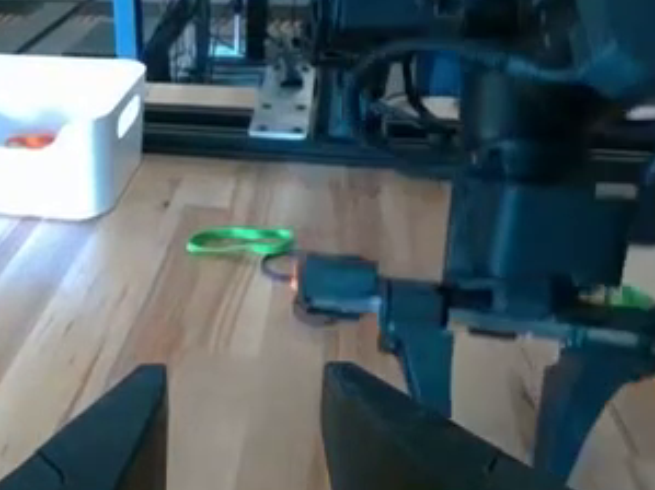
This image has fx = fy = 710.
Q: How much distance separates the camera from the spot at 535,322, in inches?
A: 12.1 in.
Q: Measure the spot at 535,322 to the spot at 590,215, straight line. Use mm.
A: 51 mm.
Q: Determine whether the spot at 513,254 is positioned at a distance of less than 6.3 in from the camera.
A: No.
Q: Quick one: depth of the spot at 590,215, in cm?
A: 28.0 cm.
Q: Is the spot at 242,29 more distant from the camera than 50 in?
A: Yes.
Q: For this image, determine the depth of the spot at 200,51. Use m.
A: 2.678 m.
